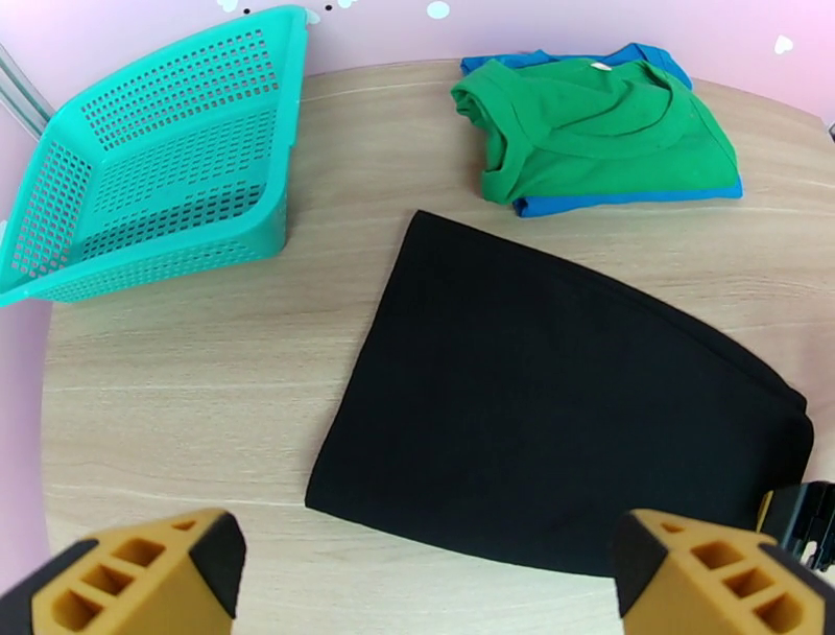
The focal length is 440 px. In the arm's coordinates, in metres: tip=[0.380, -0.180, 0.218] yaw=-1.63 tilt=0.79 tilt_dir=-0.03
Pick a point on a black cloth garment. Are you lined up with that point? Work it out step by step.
Black cloth garment: pixel (528, 400)
Spot straight below the gripper: (434, 488)
Error right in the picture ≈ 0.066 m
Error up in the picture ≈ 0.060 m
Picture right, in the arm's axes = (cos(yaw), sin(yaw)) = (cos(-1.63), sin(-1.63)) = (-0.059, -0.998)
Picture up, in the arm's axes = (-sin(yaw), cos(yaw)) = (0.998, -0.059)
Move = error right × picture right + error up × picture up = 0.066 × (-0.059, -0.998) + 0.060 × (0.998, -0.059) = (0.056, -0.069) m
Target = tip + move = (0.380, -0.180) + (0.056, -0.069) = (0.436, -0.249) m
Length of the move = √(0.056² + (-0.069)²) = 0.089 m
Lined up (within 0.02 m)? 0.089 ≥ 0.02, so no
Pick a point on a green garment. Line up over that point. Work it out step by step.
Green garment: pixel (575, 128)
Spot straight below the gripper: (434, 488)
Error right in the picture ≈ 0.115 m
Error up in the picture ≈ 0.259 m
Picture right, in the arm's axes = (cos(yaw), sin(yaw)) = (cos(-1.63), sin(-1.63)) = (-0.059, -0.998)
Picture up, in the arm's axes = (-sin(yaw), cos(yaw)) = (0.998, -0.059)
Move = error right × picture right + error up × picture up = 0.115 × (-0.059, -0.998) + 0.259 × (0.998, -0.059) = (0.252, -0.130) m
Target = tip + move = (0.380, -0.180) + (0.252, -0.130) = (0.632, -0.310) m
Length of the move = √(0.252² + (-0.130)²) = 0.284 m
Lined up before moving (within 0.02 m)? 0.284 ≥ 0.02, so no
